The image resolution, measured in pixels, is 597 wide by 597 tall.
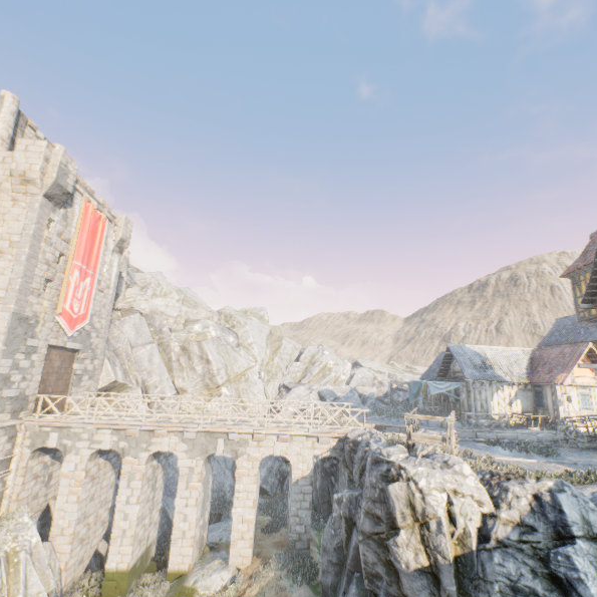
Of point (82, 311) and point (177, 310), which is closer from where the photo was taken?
point (82, 311)

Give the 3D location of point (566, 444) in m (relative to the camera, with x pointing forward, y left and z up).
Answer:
(16.36, -13.88, -7.63)

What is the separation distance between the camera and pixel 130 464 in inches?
665

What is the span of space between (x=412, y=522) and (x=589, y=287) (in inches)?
565

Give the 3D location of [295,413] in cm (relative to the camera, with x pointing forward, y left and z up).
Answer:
(3339, 30, -1217)

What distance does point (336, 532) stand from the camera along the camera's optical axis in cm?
1371

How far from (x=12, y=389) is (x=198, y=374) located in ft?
59.3

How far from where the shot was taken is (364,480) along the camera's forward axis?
515 inches

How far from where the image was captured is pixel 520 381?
998 inches

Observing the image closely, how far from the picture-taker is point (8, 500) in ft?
52.9

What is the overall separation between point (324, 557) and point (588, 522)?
10521mm

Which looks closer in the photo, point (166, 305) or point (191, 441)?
point (191, 441)

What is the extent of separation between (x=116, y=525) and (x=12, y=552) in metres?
4.09

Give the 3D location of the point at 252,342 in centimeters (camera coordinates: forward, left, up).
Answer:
(3920, 562, -550)

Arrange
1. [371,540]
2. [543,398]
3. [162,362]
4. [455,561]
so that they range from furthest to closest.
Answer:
[162,362], [543,398], [371,540], [455,561]

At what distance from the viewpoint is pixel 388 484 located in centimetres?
1042

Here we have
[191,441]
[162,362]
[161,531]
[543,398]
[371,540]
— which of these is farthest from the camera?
[162,362]

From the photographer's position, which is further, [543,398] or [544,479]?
[543,398]

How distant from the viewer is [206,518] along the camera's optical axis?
1904 cm

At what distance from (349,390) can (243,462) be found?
68.7 ft

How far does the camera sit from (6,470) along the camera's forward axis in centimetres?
1606

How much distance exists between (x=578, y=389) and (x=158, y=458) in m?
29.6

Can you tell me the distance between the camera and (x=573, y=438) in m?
15.9
